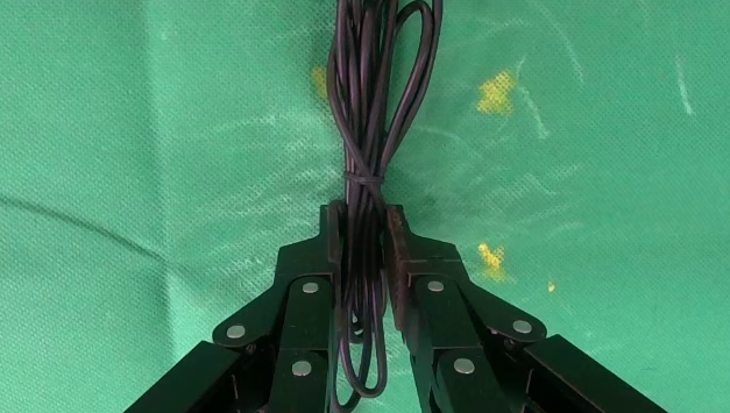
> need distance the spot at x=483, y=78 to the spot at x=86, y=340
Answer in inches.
6.3 in.
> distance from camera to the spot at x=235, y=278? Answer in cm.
16.8 cm.
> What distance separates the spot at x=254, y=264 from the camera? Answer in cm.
16.9 cm.
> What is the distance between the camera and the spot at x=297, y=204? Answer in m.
0.168 m.
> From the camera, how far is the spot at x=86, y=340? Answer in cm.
16.2 cm.
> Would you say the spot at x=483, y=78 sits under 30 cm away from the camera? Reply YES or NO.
YES.
